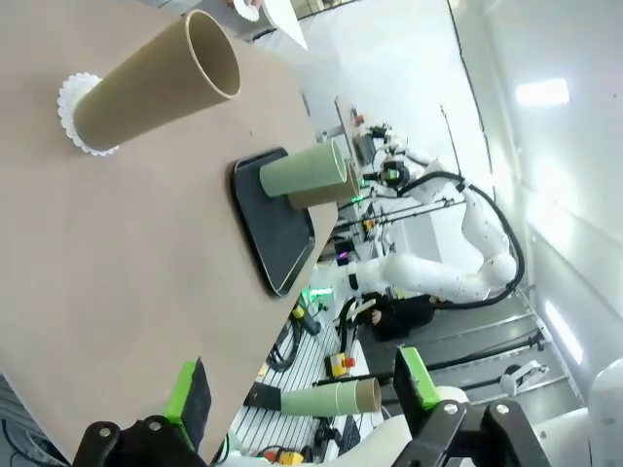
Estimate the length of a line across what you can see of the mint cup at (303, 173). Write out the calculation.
Real size: about 7.1 cm
Endpoints: (297, 153), (308, 188)
Apparent size = sqrt((308 - 297)^2 + (188 - 153)^2) = 37 px
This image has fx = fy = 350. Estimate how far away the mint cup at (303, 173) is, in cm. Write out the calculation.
Depth = focal length * real size / apparent size = 350 * 7.1 / 37 = 67.2 cm
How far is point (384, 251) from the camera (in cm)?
280.7
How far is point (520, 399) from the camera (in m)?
2.657
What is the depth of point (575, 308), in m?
2.811
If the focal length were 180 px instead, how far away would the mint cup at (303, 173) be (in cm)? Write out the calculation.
Depth = focal length * real size / apparent size = 180 * 7.1 / 37 = 34.5 cm
